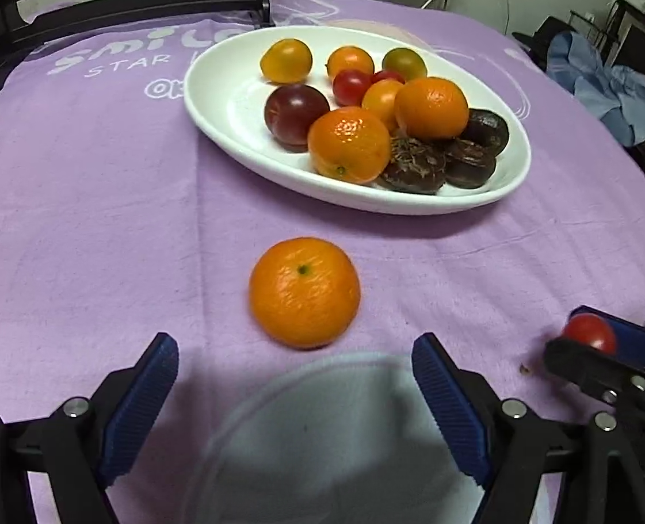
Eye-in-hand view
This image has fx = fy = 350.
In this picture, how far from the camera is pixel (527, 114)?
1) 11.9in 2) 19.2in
1
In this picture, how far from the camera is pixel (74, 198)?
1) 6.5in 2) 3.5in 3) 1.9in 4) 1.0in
1
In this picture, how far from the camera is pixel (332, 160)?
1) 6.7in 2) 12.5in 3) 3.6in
1
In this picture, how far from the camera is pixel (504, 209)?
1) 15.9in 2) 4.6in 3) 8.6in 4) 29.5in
3
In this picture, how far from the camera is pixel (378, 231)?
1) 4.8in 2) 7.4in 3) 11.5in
2
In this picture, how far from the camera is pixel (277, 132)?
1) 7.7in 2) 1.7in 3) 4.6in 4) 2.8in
1
